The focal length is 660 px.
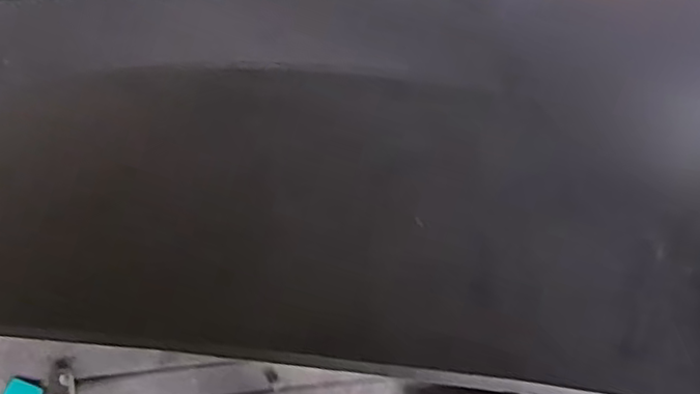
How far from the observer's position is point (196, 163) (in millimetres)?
521

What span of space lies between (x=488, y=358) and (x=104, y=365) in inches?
49.24

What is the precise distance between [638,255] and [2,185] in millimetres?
490

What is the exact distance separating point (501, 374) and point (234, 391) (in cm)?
114.4

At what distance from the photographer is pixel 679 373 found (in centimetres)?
44.4

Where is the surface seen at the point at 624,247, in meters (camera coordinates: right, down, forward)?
(0.198, 0.037, 0.496)

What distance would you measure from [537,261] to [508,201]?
0.053 m

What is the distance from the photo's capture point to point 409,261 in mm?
484

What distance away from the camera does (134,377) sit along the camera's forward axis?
146.8 cm

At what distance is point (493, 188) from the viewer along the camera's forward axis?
51.1cm

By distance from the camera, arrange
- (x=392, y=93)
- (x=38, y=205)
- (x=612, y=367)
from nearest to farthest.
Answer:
1. (x=612, y=367)
2. (x=38, y=205)
3. (x=392, y=93)

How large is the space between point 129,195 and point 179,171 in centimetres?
4.4

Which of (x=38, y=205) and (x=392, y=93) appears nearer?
(x=38, y=205)

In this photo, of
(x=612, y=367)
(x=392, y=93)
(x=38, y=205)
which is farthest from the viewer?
(x=392, y=93)

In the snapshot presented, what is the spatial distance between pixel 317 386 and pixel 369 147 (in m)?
1.061

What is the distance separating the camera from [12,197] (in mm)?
499

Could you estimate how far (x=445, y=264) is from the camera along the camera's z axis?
480 millimetres

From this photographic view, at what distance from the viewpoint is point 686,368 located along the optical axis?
448 mm

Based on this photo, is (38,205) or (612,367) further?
(38,205)

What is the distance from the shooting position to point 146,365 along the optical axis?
1.482 metres

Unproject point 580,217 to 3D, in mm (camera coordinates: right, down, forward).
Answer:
(168, 16, 501)

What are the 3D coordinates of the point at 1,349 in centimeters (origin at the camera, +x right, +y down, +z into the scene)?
(-82.3, 36.0, 147.8)
